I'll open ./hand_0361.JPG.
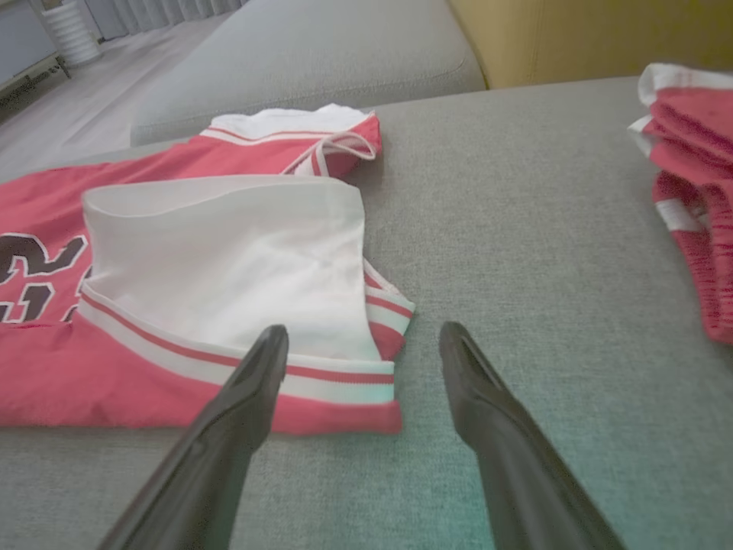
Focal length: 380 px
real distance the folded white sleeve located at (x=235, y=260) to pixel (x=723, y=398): 20.6 cm
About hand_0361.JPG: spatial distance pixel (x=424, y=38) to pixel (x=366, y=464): 63.3 cm
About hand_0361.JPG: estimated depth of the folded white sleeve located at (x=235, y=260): 18.0 cm
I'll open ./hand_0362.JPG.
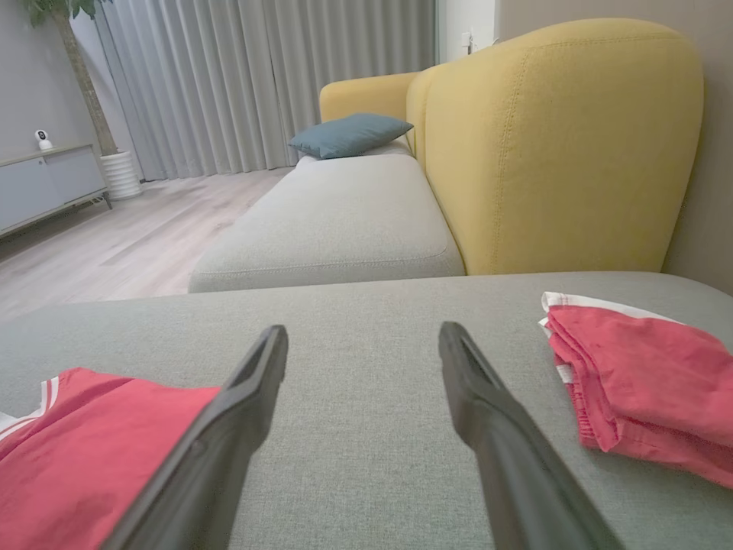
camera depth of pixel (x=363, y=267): 71.2 cm
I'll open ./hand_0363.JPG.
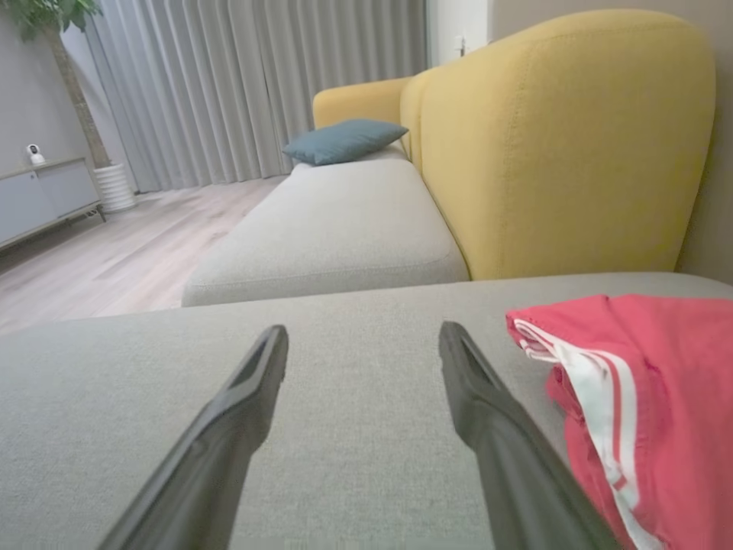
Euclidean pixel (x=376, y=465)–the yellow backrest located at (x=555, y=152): 48.5 cm
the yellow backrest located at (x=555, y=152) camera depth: 53.5 cm
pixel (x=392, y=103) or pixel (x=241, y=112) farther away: Pixel (x=241, y=112)
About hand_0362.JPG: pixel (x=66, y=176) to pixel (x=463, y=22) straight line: 275.7 cm
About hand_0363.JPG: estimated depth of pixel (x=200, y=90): 359.0 cm
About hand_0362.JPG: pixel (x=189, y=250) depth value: 189.7 cm
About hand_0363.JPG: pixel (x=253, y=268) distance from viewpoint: 71.9 cm
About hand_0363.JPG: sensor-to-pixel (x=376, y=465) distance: 25.1 cm
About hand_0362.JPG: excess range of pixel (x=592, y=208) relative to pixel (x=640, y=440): 36.1 cm
